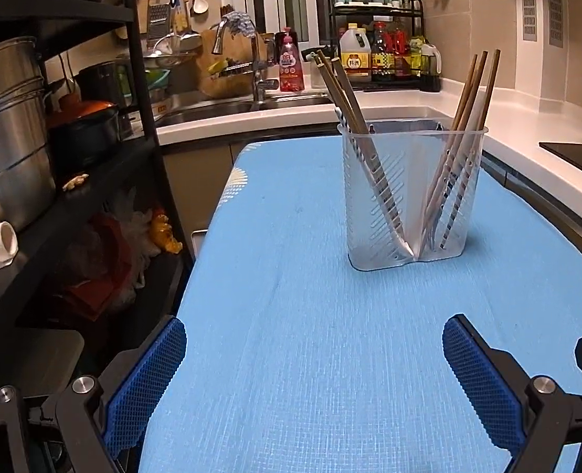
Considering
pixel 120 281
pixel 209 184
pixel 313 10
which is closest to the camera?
pixel 120 281

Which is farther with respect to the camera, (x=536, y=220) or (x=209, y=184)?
(x=209, y=184)

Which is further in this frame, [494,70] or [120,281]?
[120,281]

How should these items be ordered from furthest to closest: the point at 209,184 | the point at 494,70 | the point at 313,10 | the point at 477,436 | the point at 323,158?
the point at 313,10
the point at 209,184
the point at 323,158
the point at 494,70
the point at 477,436

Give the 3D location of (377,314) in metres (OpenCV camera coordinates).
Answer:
(0.080, 0.074, 0.292)

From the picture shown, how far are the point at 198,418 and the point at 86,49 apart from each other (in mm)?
1258

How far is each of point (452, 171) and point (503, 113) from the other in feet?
2.39

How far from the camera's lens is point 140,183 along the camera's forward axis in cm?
92.1

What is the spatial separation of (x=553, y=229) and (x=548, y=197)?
10.1 cm

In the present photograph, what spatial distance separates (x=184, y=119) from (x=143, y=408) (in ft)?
4.36

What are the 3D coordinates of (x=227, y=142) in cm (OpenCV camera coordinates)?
(-18.4, -26.8, 88.5)

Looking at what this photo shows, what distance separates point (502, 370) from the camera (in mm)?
71

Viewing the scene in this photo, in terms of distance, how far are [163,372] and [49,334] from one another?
622 millimetres

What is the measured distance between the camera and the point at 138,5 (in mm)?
1056

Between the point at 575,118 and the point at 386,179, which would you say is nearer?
the point at 386,179

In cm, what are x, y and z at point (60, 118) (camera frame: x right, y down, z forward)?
(-51.8, -25.1, 54.6)

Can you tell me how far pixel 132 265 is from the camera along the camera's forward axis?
78.3cm

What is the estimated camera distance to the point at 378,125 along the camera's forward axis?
12.37 inches

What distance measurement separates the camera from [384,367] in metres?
0.24

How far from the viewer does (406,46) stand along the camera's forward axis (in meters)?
1.13

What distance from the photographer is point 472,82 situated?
0.892 feet

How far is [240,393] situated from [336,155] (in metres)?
0.52

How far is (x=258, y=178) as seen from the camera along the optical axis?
1.947 ft
